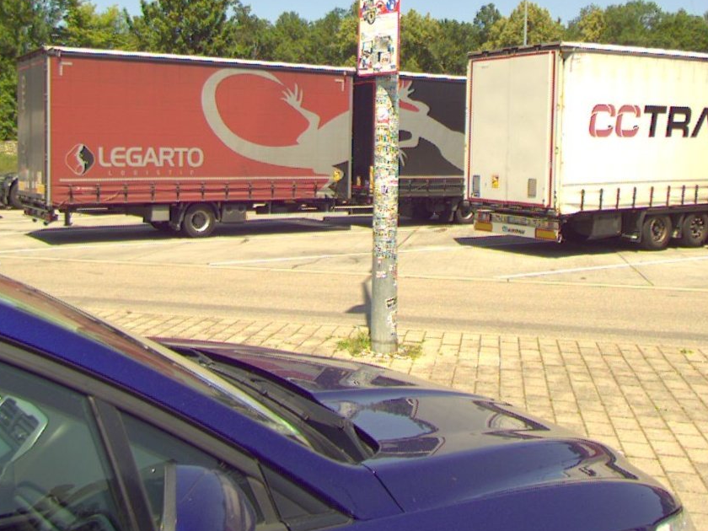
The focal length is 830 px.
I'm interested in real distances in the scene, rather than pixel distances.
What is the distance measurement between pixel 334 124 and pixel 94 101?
6186mm

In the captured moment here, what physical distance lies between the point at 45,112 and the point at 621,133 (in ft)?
38.8

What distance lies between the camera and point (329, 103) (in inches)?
813

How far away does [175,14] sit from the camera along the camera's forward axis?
42.5 metres

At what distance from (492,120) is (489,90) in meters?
0.61

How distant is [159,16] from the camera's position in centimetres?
4249

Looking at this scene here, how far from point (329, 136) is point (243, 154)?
2.49 metres

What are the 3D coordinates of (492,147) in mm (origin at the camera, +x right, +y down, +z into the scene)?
(2832, -2359, 17349)

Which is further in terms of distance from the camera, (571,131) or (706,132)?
(706,132)

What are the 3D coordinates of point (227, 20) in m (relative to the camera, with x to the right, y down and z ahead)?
(-7.07, -13.00, 44.58)

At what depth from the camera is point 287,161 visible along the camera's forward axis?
790 inches

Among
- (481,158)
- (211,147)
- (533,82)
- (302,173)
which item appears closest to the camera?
(533,82)

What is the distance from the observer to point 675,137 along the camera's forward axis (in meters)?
18.3

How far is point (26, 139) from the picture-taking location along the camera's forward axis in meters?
17.5

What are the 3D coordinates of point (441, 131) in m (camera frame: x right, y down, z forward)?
(2.35, -3.56, 22.84)

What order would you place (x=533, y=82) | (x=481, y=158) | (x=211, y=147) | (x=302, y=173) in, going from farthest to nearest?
(x=302, y=173) > (x=211, y=147) > (x=481, y=158) > (x=533, y=82)

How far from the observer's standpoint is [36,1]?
38661mm

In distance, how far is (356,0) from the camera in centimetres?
649

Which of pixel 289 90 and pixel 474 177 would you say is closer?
pixel 474 177

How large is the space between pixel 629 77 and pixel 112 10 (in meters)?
33.2

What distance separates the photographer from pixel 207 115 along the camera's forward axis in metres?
18.7

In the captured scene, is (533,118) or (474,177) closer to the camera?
(533,118)

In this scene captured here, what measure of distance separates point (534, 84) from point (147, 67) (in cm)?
822
